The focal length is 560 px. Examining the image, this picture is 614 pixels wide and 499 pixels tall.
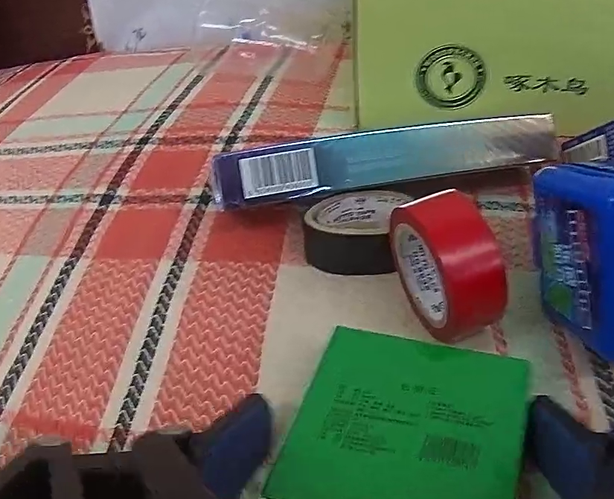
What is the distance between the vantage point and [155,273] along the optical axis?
21.3 cm

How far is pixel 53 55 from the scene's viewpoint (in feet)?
1.487

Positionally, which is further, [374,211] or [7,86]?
[7,86]

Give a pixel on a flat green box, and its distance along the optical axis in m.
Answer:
(405, 437), 0.127 m

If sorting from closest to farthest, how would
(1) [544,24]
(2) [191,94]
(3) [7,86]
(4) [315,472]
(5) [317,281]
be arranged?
(4) [315,472], (5) [317,281], (1) [544,24], (2) [191,94], (3) [7,86]

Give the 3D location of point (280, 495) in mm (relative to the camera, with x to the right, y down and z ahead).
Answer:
(-7, 56, 119)

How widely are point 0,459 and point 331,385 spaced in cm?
11.1

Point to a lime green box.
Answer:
[577, 57]

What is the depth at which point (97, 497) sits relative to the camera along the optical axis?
0.091 meters

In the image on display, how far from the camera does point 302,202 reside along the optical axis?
0.215m

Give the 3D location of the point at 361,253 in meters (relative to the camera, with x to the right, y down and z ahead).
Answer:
(0.020, 0.001, 0.200)

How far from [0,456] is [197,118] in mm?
210

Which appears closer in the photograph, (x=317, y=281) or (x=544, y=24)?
(x=317, y=281)

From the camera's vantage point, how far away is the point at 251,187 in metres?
0.207

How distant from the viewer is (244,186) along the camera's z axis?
0.206 meters

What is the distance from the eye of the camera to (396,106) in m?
0.267

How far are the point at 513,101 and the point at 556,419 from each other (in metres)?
0.190

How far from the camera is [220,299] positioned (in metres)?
0.200

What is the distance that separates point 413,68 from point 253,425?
18.8 cm
